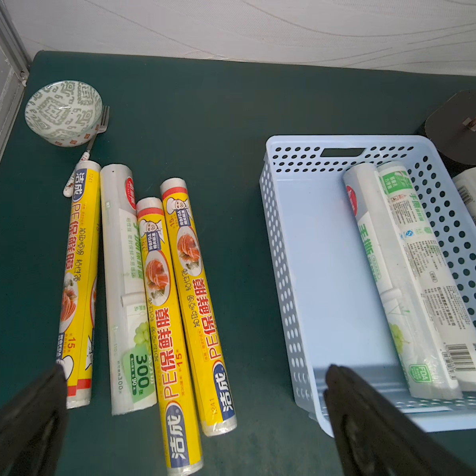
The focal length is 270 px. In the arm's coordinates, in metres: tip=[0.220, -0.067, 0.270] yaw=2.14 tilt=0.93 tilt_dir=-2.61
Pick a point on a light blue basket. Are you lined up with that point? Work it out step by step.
Light blue basket: pixel (330, 268)
Spot straight below the gripper: (192, 374)
Gap right in the picture ≈ 0.200 m
Gap up in the picture ≈ 0.126 m
Picture right, in the arm's axes = (cos(yaw), sin(yaw)) = (cos(2.14), sin(2.14)) = (-0.539, 0.842)
Picture up, in the arm's axes = (-sin(yaw), cos(yaw)) = (-0.842, -0.539)
Move = gap right × picture right + gap up × picture up = 0.200 × (-0.539, 0.842) + 0.126 × (-0.842, -0.539) = (-0.214, 0.100) m
New position = tip + move = (0.220, -0.067) + (-0.214, 0.100) = (0.006, 0.033) m
Distance to move = √((-0.214)² + 0.100²) = 0.236 m
Lined up (within 0.02 m)? 0.236 ≥ 0.02, so no
